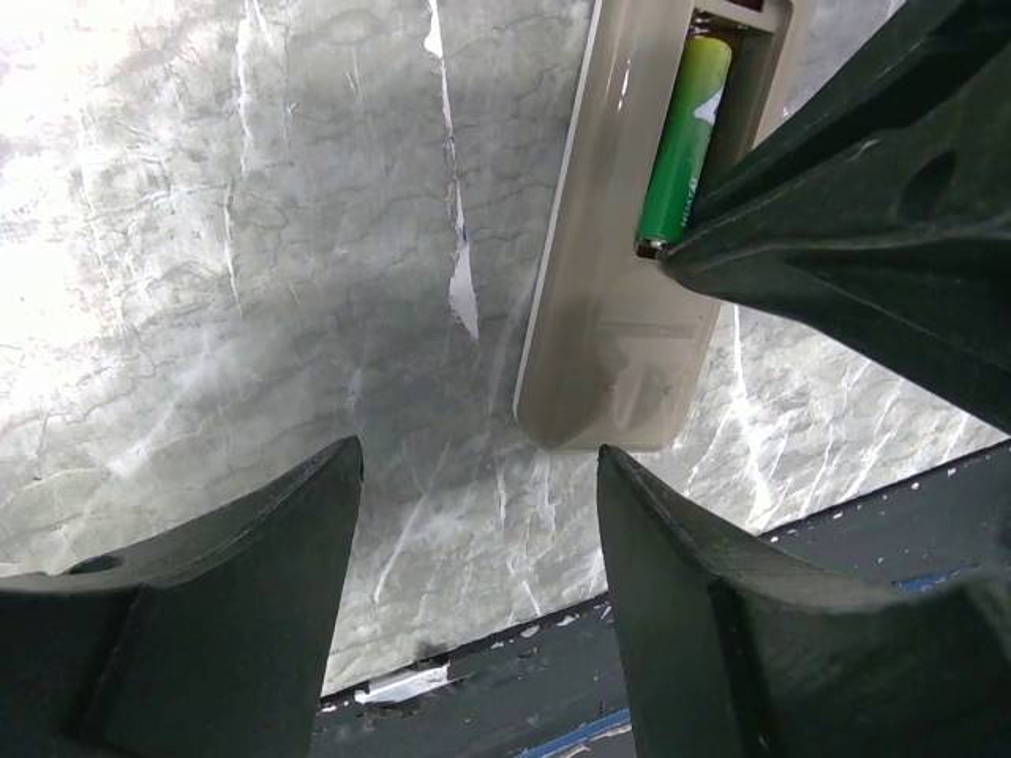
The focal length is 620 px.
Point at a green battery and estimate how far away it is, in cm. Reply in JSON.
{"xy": [706, 56], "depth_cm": 12.6}
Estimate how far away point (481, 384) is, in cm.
16.3
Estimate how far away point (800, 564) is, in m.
0.082
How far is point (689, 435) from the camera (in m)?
0.198
